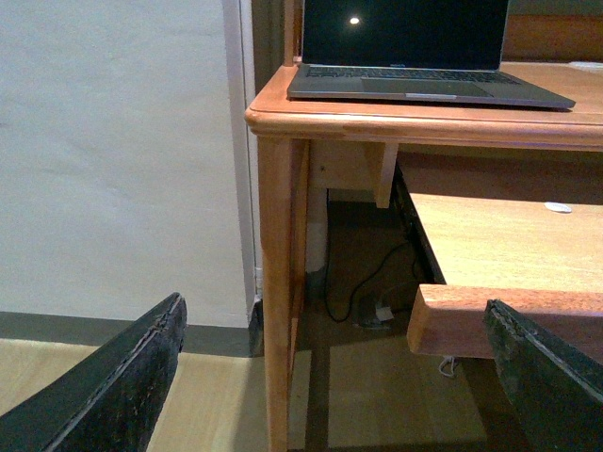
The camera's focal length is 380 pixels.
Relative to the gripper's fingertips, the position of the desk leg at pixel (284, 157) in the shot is higher.
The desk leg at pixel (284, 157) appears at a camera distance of 39 centimeters.
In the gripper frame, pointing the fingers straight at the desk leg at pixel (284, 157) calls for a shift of 3 centimeters to the left and 6 centimeters down.
